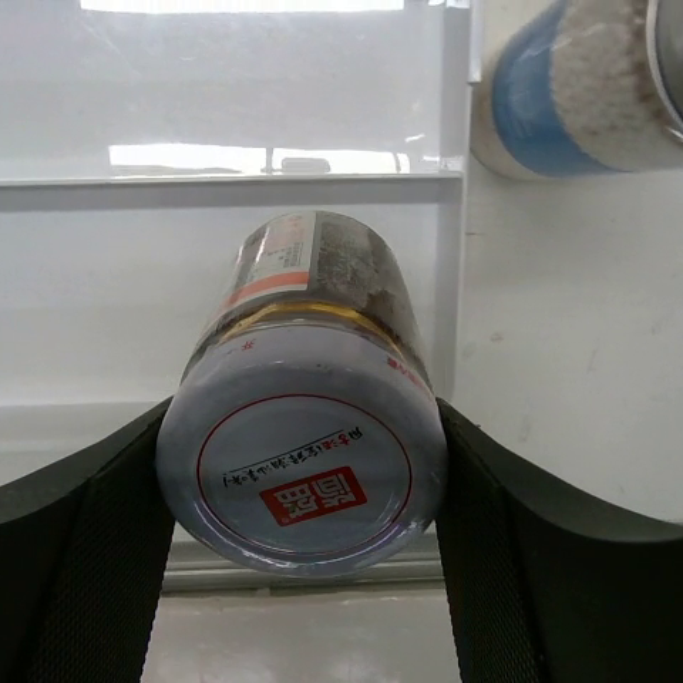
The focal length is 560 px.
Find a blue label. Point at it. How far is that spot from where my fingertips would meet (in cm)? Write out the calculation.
Where the fingertips would meet: pixel (309, 412), depth ≈ 14.9 cm
Blue label: pixel (534, 134), depth ≈ 18.1 cm
Ahead = object depth - fingertip depth = 18.1 - 14.9 = 3.2 cm
Right of the fingertips ≈ 7.2 cm
Down from the fingertips ≈ -8.7 cm
Total distance = √(ahead² + right² + down²) = √(3.2² + 7.2² + (-8.7)²) = 11.7 cm
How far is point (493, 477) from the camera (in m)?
0.092
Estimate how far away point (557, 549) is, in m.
0.064
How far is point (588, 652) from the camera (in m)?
0.062
